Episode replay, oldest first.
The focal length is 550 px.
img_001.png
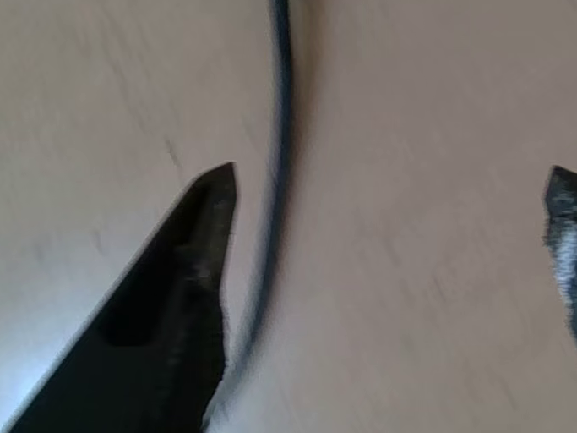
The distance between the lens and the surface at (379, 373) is 18.4 centimeters.
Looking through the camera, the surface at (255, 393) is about 19.7 centimeters away.
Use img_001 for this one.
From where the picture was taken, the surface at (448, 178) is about 15.3 centimeters away.
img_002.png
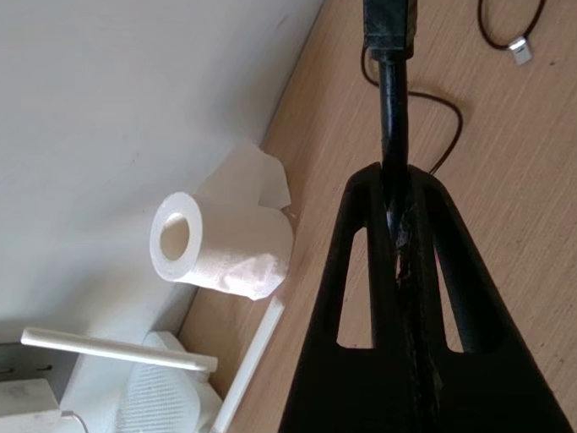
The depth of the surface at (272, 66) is 52.5 centimeters.
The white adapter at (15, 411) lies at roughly 50.1 centimeters from the camera.
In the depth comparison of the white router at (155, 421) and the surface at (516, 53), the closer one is the surface at (516, 53).
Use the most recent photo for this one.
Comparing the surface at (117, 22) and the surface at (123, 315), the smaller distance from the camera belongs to the surface at (117, 22).
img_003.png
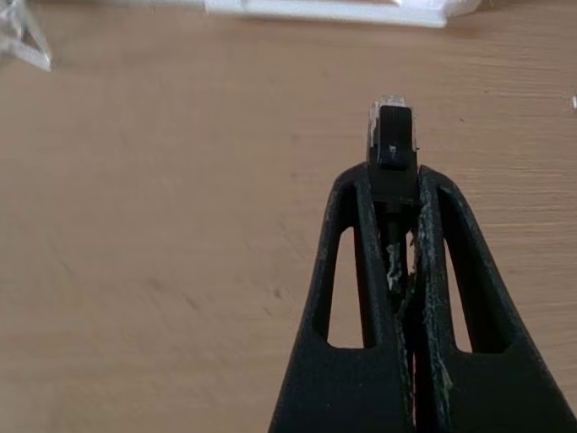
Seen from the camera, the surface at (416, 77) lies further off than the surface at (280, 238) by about 6.8 centimeters.
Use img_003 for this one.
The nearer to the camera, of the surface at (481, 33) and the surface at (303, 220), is the surface at (303, 220).
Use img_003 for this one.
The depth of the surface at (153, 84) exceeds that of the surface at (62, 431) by 10.1 centimeters.
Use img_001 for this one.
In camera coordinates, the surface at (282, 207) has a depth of 16.6 centimeters.
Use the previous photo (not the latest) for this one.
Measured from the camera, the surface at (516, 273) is 34.0 centimeters away.
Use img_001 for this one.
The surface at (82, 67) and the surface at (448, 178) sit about 10.7 centimeters from each other.
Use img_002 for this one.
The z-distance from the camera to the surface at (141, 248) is 54.0 centimeters.
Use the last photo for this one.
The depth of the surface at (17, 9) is 36.2 centimeters.
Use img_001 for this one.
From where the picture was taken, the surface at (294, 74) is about 15.0 centimeters away.
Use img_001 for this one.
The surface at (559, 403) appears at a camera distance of 17.8 centimeters.
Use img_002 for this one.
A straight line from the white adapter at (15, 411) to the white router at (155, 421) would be 12.4 centimeters long.
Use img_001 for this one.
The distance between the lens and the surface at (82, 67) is 16.0 centimeters.
